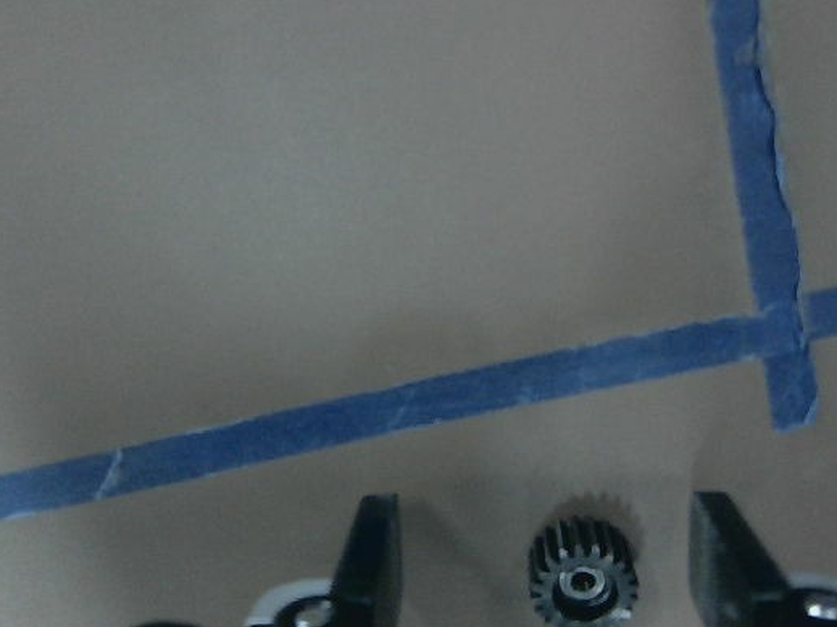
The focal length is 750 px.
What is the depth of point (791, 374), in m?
0.151
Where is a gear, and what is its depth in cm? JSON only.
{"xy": [582, 569], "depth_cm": 15.4}
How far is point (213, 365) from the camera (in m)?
0.151
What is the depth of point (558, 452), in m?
0.155
